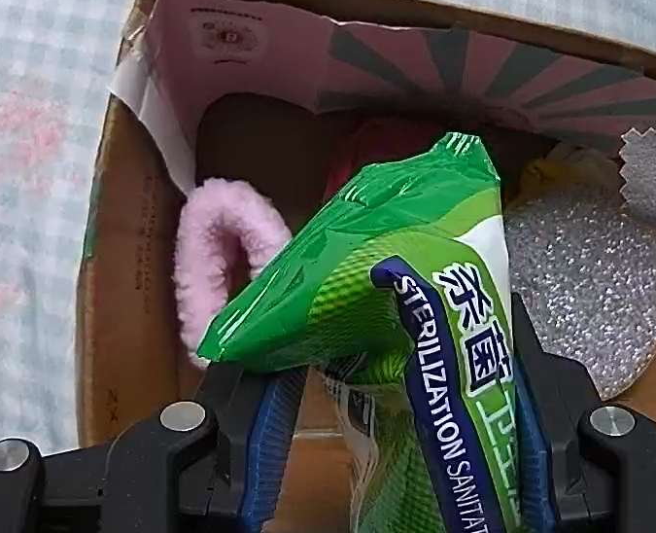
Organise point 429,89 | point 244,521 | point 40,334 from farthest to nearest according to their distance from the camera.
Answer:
point 40,334 > point 429,89 > point 244,521

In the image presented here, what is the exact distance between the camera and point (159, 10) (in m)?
0.177

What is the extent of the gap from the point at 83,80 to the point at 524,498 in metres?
0.263

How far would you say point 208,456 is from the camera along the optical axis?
0.083 meters

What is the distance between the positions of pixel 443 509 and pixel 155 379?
0.531 ft

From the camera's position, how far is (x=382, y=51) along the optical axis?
0.674ft

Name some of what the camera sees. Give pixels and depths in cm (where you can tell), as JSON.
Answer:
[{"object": "open cardboard box", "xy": [128, 242], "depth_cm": 19.1}, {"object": "silver glitter disc", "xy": [595, 281], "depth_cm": 26.2}, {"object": "pink fluffy ring", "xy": [216, 252]}]

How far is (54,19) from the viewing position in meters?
0.261

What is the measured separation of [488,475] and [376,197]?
0.051m

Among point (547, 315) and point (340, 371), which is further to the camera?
point (547, 315)

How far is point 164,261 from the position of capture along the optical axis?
23.2cm

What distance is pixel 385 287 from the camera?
85 millimetres

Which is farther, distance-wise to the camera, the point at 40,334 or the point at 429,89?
the point at 40,334

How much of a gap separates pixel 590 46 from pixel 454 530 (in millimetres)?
176

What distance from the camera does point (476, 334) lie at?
8.7 cm

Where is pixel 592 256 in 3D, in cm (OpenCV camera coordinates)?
(12.3, -0.2, 26.3)

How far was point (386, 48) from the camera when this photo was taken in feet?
0.667

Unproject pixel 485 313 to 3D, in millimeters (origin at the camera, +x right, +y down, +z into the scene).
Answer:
(24, 8, 89)
